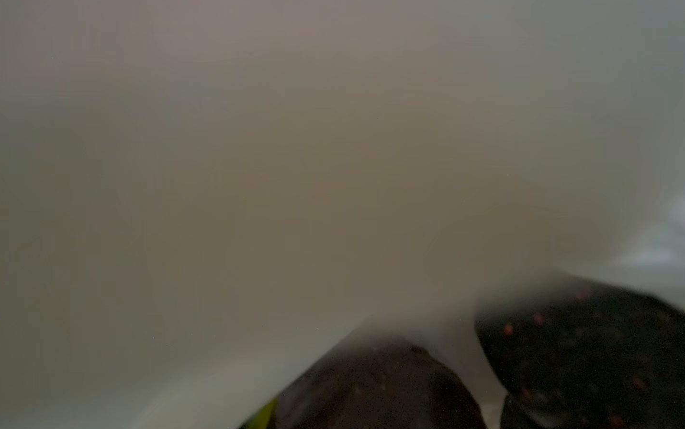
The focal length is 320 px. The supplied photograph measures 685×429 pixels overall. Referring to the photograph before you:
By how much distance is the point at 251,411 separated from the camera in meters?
0.133

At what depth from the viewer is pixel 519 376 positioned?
74 mm

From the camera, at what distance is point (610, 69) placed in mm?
108

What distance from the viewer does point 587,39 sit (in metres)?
0.112

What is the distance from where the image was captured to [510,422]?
3.08 inches

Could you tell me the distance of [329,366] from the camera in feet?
0.299

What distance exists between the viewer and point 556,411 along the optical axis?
0.069 meters
